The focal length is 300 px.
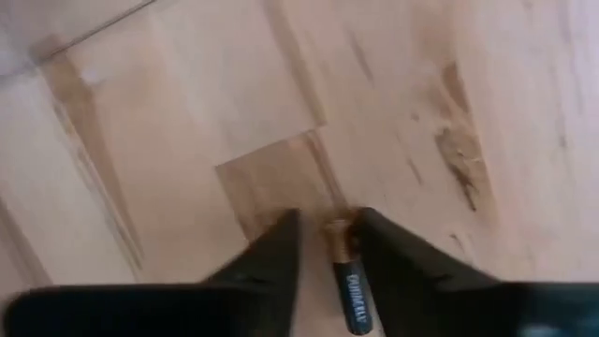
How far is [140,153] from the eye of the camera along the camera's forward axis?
0.095 m

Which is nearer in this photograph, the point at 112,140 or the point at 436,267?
the point at 436,267

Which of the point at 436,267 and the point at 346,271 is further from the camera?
the point at 346,271

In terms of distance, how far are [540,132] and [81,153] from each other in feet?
0.451

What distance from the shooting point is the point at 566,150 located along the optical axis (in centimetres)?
8.5

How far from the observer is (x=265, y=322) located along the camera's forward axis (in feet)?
0.156

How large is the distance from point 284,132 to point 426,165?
0.043m

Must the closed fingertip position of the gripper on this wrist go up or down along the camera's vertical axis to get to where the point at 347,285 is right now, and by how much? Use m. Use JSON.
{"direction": "down", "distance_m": 0.019}

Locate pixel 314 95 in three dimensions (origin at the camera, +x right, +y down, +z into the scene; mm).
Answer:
(2, -21, 86)

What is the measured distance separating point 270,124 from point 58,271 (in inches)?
3.76

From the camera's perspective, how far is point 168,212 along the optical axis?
10.0 cm

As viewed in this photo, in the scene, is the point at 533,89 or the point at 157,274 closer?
the point at 533,89

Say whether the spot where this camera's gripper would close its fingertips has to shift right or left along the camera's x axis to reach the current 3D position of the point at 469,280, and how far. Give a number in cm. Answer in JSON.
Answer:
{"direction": "right", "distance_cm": 2.1}

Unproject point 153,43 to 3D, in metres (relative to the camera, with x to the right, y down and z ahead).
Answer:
(-0.043, -0.036, 0.085)

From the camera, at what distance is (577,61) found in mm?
79

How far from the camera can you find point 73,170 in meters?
0.098

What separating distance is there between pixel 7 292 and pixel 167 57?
10.9cm

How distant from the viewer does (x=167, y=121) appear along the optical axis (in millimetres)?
91

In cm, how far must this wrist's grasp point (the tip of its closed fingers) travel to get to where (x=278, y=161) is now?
3.3

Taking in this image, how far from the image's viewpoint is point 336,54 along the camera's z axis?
0.083 metres

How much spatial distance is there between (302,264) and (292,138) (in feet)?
0.140

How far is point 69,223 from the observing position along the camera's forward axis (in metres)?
0.103

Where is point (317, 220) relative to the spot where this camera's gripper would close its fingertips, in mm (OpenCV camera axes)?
(-7, -3, -13)

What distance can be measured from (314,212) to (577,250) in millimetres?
81

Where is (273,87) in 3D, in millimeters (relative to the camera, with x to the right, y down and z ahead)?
(-9, -24, 86)
